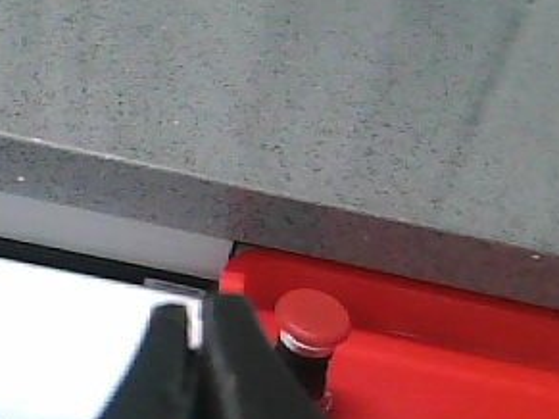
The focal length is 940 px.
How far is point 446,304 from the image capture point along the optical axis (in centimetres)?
57.9

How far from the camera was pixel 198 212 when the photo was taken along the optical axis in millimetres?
535

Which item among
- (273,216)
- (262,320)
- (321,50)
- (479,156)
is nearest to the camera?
(273,216)

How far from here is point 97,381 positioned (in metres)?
0.52

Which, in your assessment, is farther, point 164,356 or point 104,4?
point 104,4

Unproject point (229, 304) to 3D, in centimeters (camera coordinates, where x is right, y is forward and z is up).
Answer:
(-0.6, 11.4, -1.1)

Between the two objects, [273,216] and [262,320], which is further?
[262,320]

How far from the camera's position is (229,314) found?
10.9 cm

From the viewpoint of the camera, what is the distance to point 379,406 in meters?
0.55

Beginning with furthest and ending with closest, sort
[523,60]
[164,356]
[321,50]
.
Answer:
[523,60], [321,50], [164,356]

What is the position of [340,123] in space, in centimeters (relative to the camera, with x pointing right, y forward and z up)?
(3.9, 60.7, 5.5)

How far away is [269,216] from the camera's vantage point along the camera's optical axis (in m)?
0.54

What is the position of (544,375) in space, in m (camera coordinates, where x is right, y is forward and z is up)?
(0.159, 0.606, -0.099)

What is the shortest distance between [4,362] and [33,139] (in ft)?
0.40

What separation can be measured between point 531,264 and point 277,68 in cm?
21.1

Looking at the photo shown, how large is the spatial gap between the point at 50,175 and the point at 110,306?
0.09 meters

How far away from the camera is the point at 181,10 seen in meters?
0.68

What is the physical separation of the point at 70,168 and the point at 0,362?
110 millimetres

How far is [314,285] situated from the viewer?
569mm

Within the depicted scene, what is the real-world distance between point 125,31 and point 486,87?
0.27 metres

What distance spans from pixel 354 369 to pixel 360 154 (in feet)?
0.41

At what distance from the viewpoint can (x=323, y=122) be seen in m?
0.60

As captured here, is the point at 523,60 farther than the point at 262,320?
Yes
